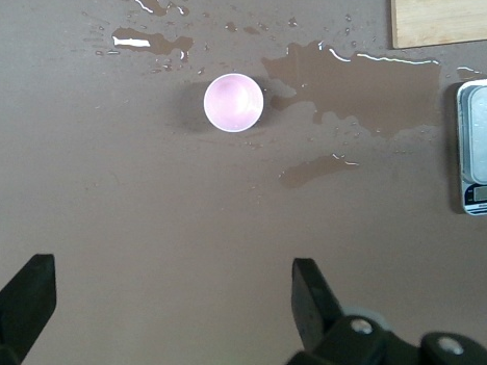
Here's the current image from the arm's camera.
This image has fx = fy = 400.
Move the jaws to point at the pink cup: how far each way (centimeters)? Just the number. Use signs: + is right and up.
+5.3, +6.9

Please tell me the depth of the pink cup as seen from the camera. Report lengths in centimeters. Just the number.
54.1

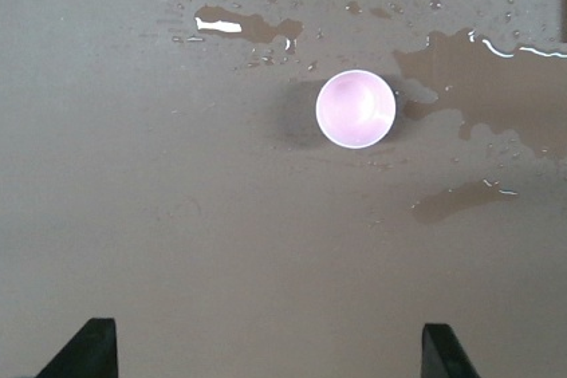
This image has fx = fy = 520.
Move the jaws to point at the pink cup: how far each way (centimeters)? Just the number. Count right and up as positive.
+6.5, +7.7

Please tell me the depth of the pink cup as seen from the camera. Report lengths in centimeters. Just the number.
53.7

